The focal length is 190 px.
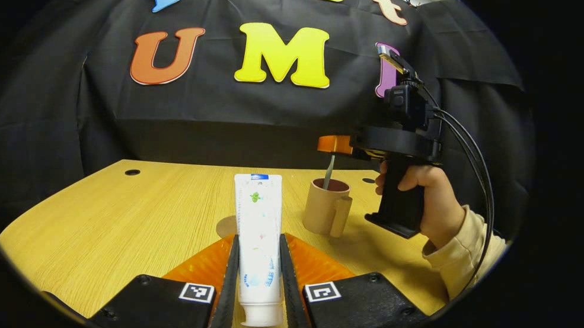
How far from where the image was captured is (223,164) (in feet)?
2.094

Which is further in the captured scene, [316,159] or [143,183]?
[316,159]

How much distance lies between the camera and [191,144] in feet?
1.889

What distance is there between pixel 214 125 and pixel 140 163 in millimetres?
322

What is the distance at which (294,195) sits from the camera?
48.1 cm

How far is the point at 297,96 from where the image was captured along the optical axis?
24.73 inches

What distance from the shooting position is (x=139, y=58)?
1.338 feet

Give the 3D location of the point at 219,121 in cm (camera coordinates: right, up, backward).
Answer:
(-23.7, 16.2, -57.5)

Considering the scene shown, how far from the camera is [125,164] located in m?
0.469

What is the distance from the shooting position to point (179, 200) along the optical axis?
0.354m

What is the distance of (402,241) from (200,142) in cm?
65.5

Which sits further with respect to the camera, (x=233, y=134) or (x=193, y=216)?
(x=233, y=134)

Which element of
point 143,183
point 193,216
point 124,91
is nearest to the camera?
point 193,216

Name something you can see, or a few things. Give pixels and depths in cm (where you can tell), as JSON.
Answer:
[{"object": "white toothpaste tube", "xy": [258, 238], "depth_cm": 12.4}, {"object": "toothbrush", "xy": [328, 172]}, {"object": "round tan coaster", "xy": [226, 226], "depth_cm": 30.3}, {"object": "wooden desktop", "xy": [121, 220], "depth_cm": 22.1}, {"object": "tan cup", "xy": [323, 209], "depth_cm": 30.0}]

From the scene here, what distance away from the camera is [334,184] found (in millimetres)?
336

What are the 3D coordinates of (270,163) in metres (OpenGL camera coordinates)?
(-0.079, 0.003, -0.687)

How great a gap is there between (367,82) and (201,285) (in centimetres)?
80.8

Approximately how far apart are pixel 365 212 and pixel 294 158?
371 millimetres
